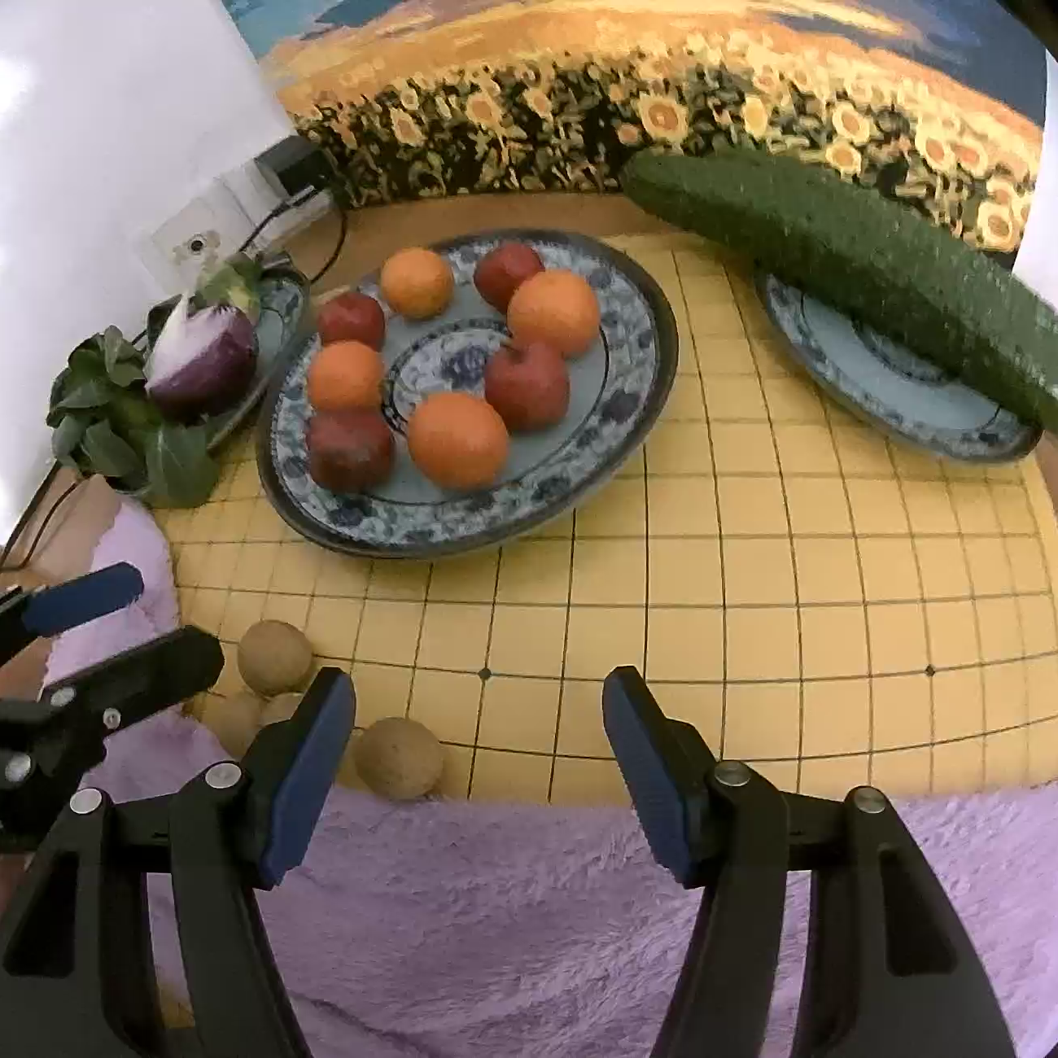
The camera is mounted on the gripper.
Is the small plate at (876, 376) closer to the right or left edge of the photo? right
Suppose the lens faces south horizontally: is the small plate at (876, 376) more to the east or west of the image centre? west
